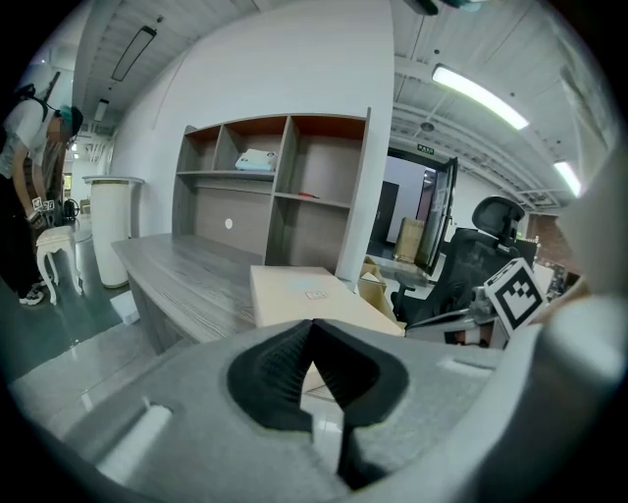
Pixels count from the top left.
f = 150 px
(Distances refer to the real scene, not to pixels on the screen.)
Q1. How far is point (357, 233) away from point (227, 220)?
A1. 61.0 centimeters

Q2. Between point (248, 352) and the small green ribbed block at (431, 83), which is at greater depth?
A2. There isn't a small green ribbed block in this view.

Q3. Please verify whether the lens is less than 100 centimeters from point (297, 143).
A3. yes

Q4. What depth does the camera see the grey wooden desk at (182, 270) at?
A4. 37.4 centimeters

